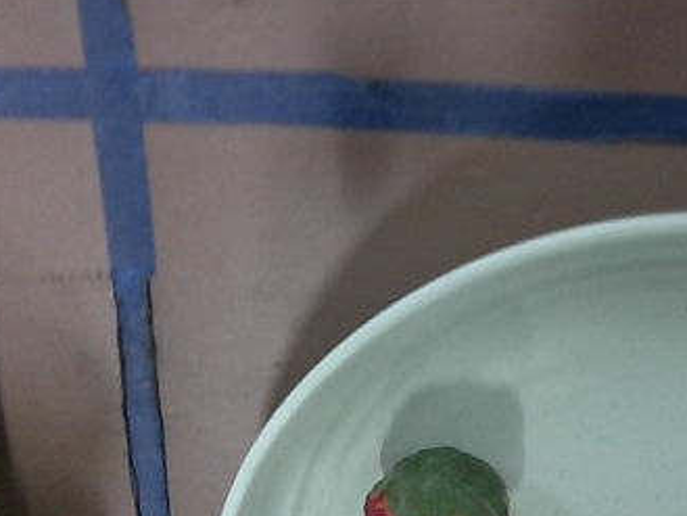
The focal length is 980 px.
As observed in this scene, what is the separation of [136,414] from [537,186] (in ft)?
0.34

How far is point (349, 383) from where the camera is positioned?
0.19m

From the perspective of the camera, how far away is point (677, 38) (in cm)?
17.4

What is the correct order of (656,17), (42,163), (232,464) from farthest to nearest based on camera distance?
1. (232,464)
2. (42,163)
3. (656,17)

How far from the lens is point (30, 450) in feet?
0.76

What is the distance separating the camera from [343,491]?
21.0cm

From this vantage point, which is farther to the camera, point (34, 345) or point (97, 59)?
point (34, 345)

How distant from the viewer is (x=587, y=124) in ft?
0.60

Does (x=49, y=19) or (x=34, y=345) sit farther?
(x=34, y=345)

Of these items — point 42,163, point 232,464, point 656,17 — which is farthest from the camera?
point 232,464

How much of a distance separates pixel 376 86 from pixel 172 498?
0.11 meters

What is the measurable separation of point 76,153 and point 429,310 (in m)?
0.08

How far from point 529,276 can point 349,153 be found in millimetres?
42

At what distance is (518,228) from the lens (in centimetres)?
19.2

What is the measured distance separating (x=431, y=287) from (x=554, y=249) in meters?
0.02

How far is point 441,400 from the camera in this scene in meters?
0.20

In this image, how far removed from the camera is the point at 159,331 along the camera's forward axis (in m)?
0.21

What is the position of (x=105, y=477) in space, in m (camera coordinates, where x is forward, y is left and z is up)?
(0.231, 0.055, -0.051)

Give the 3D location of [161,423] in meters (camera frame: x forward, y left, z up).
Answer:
(0.223, 0.041, -0.037)

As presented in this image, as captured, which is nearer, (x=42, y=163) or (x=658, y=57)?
(x=658, y=57)

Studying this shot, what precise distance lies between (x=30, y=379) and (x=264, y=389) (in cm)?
5.2

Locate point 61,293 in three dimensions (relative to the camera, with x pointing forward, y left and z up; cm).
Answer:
(21.2, 5.9, -0.8)

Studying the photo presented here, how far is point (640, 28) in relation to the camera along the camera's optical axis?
0.571ft
